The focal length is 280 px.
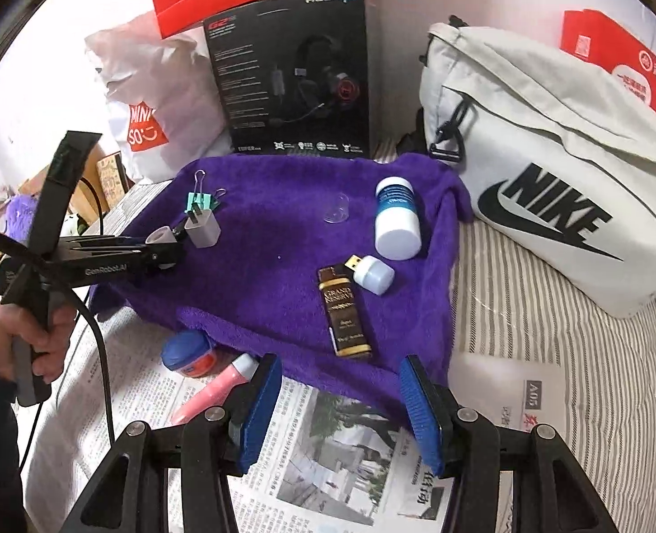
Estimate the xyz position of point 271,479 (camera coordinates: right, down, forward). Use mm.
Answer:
(-37, 128, 130)

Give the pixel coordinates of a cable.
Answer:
(96, 326)

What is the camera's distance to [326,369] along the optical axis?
14.2 cm

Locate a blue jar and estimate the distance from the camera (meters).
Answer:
(189, 351), 0.159 meters

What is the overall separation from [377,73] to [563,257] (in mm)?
298

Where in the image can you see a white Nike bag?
[561,186]

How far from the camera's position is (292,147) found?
14.31 inches

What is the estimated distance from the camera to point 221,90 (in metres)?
0.311

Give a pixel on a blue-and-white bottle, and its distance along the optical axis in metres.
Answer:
[396,220], 0.205 metres

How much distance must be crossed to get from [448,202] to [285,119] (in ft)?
0.788

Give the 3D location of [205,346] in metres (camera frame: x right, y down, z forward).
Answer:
(-0.082, 0.051, 0.166)

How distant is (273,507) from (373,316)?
0.482 ft

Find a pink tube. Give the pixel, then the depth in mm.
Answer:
[218, 387], 158 mm

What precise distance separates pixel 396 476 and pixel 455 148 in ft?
0.842

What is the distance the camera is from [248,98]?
0.316 meters

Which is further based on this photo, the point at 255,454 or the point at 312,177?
the point at 312,177

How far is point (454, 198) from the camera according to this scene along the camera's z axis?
0.225 metres

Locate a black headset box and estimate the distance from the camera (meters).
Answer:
(290, 73), 0.277 meters

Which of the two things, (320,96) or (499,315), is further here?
(320,96)

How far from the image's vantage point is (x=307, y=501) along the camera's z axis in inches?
4.70

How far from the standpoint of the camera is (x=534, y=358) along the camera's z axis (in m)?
0.156

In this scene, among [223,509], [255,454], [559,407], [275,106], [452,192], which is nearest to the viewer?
[223,509]

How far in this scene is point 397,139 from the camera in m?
0.385
